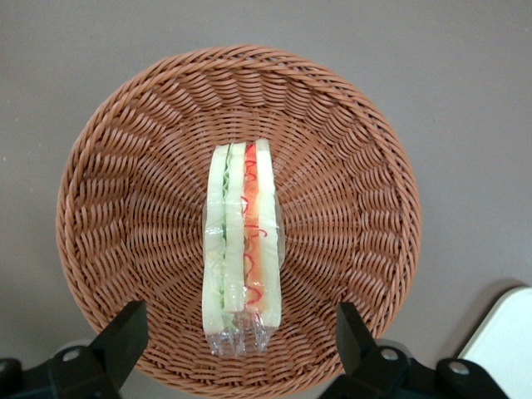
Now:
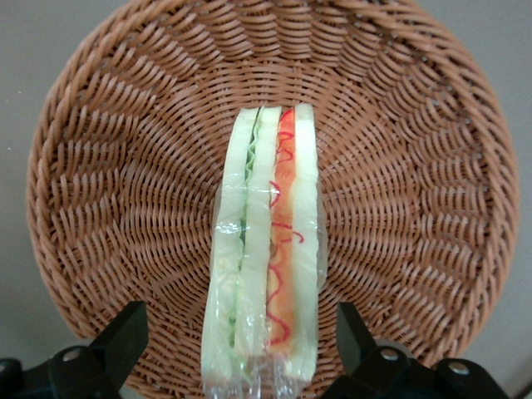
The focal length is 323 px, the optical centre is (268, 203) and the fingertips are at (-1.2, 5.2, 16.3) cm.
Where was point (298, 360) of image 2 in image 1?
[268, 313]
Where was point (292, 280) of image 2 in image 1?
[260, 261]
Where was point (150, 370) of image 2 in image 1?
[160, 357]
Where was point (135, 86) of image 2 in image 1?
[135, 134]
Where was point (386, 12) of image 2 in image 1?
[310, 75]
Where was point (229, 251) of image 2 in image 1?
[216, 246]
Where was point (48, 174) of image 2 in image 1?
[73, 206]
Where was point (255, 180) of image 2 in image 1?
[230, 196]
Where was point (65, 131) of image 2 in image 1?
[85, 173]
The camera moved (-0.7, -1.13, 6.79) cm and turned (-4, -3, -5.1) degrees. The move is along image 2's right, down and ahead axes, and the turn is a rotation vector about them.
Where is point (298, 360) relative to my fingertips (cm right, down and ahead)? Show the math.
Same point in image 1: (268, 313)
Lens distortion: small
Without the rotation = (268, 313) rotated by (4, 3, 5.1) degrees = (276, 289)
Shift in y = 289 - 360 = -71 px
Pixels from centre = 289 - 203 = 86 px
Depth = (focal length · move down - pixels from centre · move ahead) / shift = (323 · (-1.13) - 86 · 6.79) / (-71) = (-364.99 - 583.94) / (-71) = -948.93 / (-71) = 13.4 cm
Right of the camera = (x - centre x) · depth / focal length = (298 - 268) · 13.4 / 323 = 1.2 cm
Down from the camera = (y - centre y) · depth / focal length = (360 - 203) · 13.4 / 323 = 6.5 cm
Offset = (right, down, depth) - fingertips = (1.2, 6.5, 13.4) - (-1.2, 5.2, 16.3) = (2.4, 1.3, -2.9) cm
Between the fingers? maybe
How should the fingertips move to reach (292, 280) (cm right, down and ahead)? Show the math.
Same point in image 1: (260, 261)
Lens distortion: small
Without the rotation = (260, 261) rotated by (4, 3, 5.1) degrees = (273, 238)
Shift in y = 238 - 280 = -42 px
Pixels from centre = 238 - 203 = 35 px
Depth = (focal length · move down - pixels from centre · move ahead) / shift = (323 · (-1.13) - 35 · 6.79) / (-42) = (-364.99 - 237.65) / (-42) = -602.64 / (-42) = 14.3 cm
Right of the camera = (x - centre x) · depth / focal length = (292 - 268) · 14.3 / 323 = 1.1 cm
Down from the camera = (y - centre y) · depth / focal length = (280 - 203) · 14.3 / 323 = 3.4 cm
Offset = (right, down, depth) - fingertips = (1.1, 3.4, 14.3) - (-1.2, 5.2, 16.3) = (2.3, -1.8, -2.0) cm
Between the fingers? no
